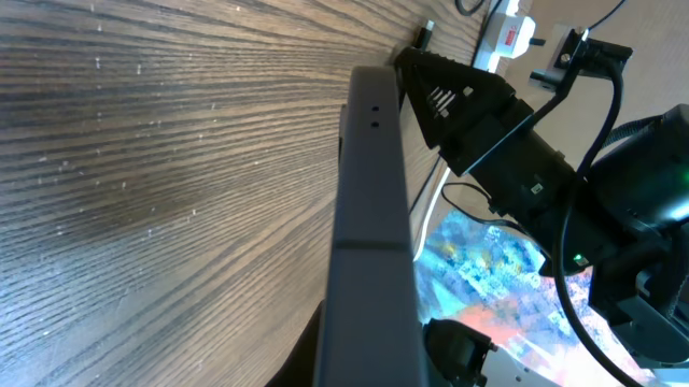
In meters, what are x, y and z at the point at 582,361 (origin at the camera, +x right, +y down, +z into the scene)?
(0.614, 0.434, 0.894)

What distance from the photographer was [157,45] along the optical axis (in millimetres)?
122

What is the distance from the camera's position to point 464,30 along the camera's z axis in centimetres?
40.7

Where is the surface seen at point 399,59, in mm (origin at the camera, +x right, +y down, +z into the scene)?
(43, -106, 274)

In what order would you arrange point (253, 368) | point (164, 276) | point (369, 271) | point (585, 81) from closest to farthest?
1. point (369, 271)
2. point (164, 276)
3. point (253, 368)
4. point (585, 81)

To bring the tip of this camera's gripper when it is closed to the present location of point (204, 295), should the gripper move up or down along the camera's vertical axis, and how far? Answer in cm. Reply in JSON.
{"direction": "down", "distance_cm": 2.3}

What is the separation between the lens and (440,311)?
1.094 m

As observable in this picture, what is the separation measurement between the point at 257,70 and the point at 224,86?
0.020 m

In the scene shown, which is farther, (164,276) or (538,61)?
(538,61)

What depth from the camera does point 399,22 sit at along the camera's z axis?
26.4cm

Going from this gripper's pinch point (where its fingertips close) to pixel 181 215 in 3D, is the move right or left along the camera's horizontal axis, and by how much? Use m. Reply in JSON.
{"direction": "left", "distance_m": 0.075}

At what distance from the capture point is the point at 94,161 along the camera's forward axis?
0.119m

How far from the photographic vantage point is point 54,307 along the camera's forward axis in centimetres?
12.7

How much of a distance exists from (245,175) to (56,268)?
0.292ft

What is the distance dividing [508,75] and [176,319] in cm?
83.9

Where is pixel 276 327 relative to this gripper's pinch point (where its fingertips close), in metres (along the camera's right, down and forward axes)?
(-0.057, 0.078, 0.198)

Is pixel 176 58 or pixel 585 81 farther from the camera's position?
pixel 585 81

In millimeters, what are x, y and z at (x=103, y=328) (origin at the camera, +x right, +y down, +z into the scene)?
(-104, 58, 148)

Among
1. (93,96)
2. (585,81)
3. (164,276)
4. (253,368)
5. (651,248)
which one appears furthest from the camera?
(585,81)

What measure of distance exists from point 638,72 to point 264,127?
0.812m

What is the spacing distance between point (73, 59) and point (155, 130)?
1.38 inches

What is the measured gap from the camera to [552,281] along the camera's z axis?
889 mm

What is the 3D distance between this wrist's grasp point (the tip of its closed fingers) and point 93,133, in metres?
0.101

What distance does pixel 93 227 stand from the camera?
0.417ft

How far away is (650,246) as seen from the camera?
0.214 m

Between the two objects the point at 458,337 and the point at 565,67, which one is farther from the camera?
the point at 458,337

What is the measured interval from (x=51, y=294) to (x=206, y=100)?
92 millimetres
